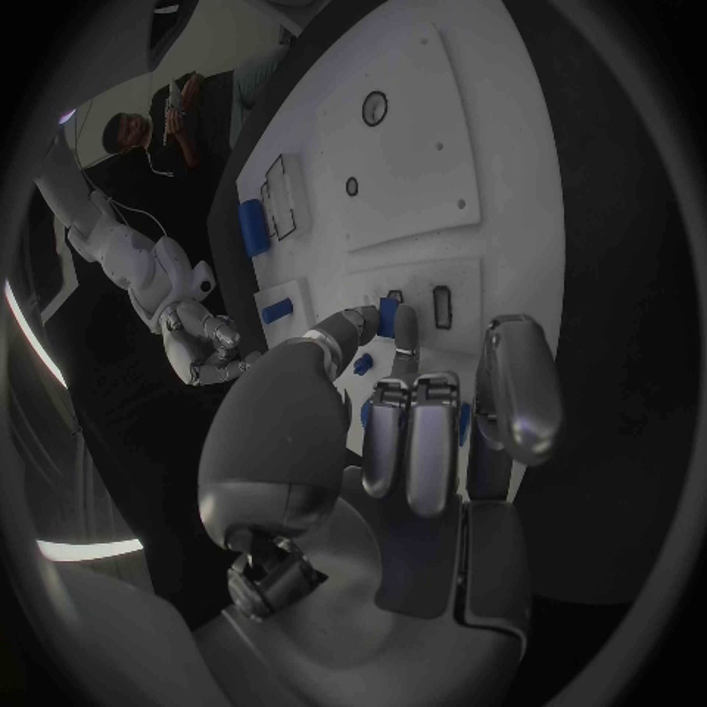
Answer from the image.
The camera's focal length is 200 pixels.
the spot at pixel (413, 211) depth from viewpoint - 5 inches
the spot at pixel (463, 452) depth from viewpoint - 6 inches
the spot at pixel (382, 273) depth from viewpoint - 6 inches
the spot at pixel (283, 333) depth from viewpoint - 11 inches
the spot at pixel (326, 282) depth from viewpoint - 8 inches
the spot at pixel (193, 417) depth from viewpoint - 22 inches
